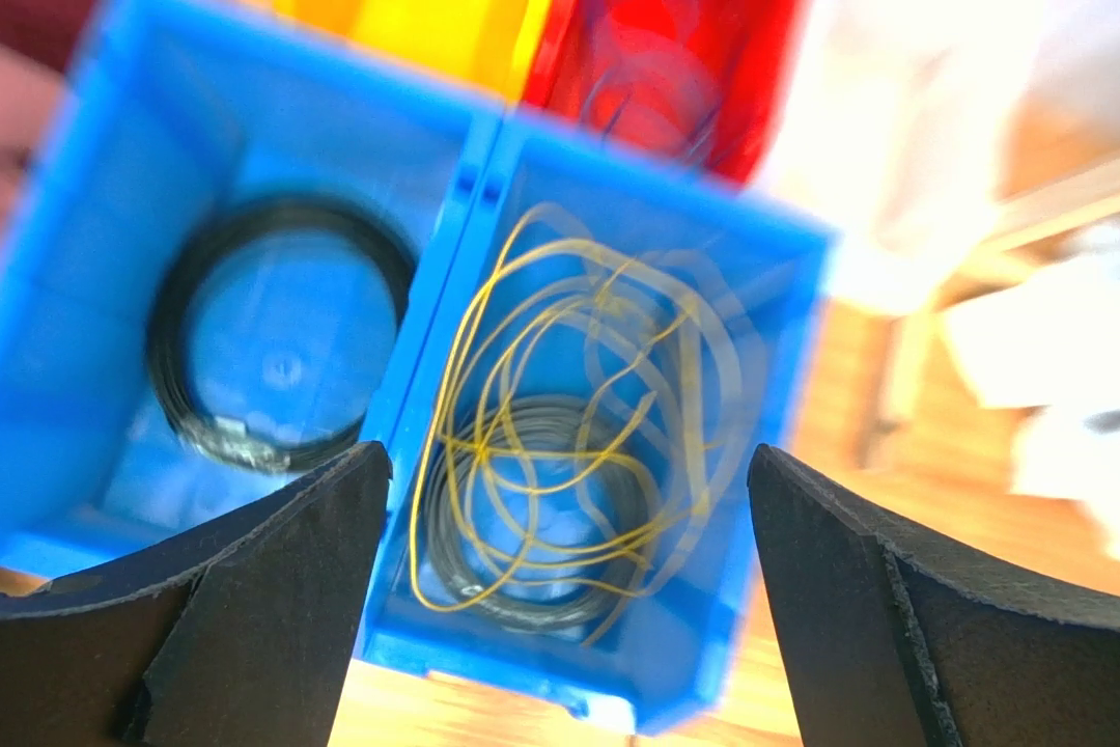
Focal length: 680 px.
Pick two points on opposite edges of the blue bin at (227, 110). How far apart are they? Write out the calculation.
Real span ≈ 15.2 cm
Edge pixels: (5, 239), (404, 395)
Apparent span = √((404 - 5)² + (395 - 239)²) = 428 px
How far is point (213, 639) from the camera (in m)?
0.077
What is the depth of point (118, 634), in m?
0.061
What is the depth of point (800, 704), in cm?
11.8
